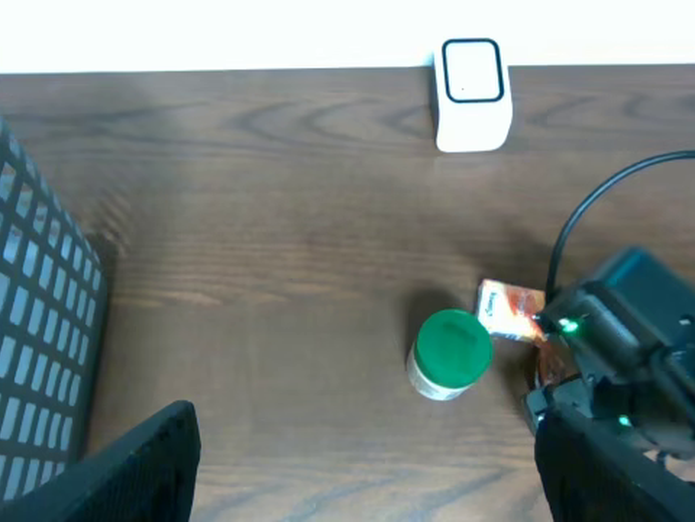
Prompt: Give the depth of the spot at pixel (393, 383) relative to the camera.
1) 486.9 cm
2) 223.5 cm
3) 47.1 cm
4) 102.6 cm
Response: 3

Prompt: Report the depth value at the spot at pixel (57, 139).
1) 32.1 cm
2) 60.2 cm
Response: 2

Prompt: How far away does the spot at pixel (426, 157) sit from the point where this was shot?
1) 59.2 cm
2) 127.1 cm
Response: 1

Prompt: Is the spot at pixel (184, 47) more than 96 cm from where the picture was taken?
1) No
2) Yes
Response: 1

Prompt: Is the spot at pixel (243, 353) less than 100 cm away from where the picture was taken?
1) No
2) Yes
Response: 2

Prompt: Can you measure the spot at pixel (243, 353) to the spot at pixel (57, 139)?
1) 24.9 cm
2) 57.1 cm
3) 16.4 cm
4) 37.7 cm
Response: 4

